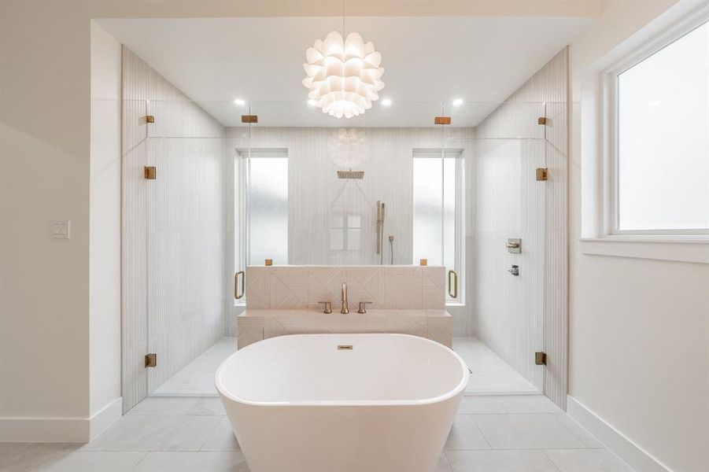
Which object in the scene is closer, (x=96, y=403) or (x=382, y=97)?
(x=96, y=403)

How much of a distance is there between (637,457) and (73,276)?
3306mm

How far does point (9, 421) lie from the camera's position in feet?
6.65

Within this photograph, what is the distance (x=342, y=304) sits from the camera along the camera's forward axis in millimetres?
2461

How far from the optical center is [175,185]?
8.59 feet

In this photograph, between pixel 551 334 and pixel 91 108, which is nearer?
pixel 91 108

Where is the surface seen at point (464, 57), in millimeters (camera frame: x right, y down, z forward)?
(788, -1281, 2443)

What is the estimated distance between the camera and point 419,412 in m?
1.42

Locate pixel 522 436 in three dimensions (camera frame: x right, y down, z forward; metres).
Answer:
(1.02, 1.23, 2.08)

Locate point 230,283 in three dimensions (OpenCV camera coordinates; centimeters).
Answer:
(-95, 36, 262)

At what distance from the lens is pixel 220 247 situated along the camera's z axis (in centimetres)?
260

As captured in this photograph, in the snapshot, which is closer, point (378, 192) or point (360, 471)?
point (360, 471)

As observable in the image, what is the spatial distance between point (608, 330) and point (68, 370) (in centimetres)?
321

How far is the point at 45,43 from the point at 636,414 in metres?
3.96

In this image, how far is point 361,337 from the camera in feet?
7.68

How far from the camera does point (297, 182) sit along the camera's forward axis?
256cm

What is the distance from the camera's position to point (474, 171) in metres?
2.55

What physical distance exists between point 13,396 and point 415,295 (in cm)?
260

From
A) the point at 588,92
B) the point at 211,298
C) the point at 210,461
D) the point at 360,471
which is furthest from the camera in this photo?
the point at 211,298

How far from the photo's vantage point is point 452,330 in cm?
254

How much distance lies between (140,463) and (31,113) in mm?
2116

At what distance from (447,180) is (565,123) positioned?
86cm

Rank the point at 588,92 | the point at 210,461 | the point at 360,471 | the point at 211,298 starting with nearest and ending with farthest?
1. the point at 360,471
2. the point at 210,461
3. the point at 588,92
4. the point at 211,298
